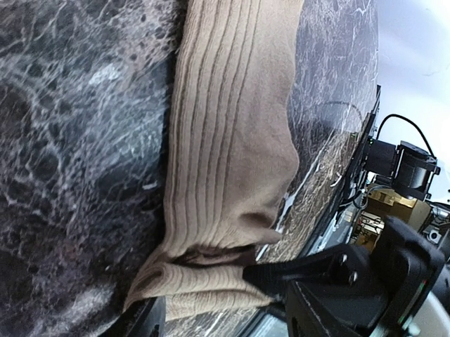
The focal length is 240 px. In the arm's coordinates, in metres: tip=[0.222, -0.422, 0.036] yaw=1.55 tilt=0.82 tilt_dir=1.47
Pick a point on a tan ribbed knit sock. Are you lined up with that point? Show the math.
Tan ribbed knit sock: at (233, 161)
Going straight down, the gripper lands at: (194, 273)
Gap right in the image: about 0.029 m
Gap up in the image: about 0.047 m
Image right, in the arm's axes = (cos(yaw), sin(yaw)) = (cos(1.55), sin(1.55)) = (0.021, 1.000)
Image up, in the arm's axes = (-sin(yaw), cos(yaw)) = (-1.000, 0.021)
Move = gap right * image right + gap up * image up = 0.029 * (0.021, 1.000) + 0.047 * (-1.000, 0.021) = (-0.046, 0.030) m
New position = tip + move = (0.222, -0.422) + (-0.046, 0.030) = (0.176, -0.392) m
Distance to move = sqrt((-0.046)^2 + 0.030^2) = 0.055 m
Lined up (within 0.02 m)? 0.055 >= 0.02, so no
